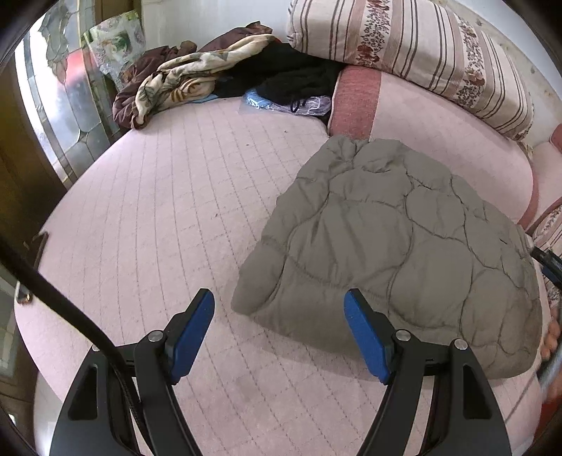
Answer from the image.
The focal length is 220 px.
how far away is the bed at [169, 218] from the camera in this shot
29.7 cm
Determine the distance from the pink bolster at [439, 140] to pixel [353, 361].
52.1 cm
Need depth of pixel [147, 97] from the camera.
40.6 cm
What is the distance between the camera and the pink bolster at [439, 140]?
38.6 cm
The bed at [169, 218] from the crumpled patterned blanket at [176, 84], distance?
44.5 cm
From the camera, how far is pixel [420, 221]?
19.7 cm
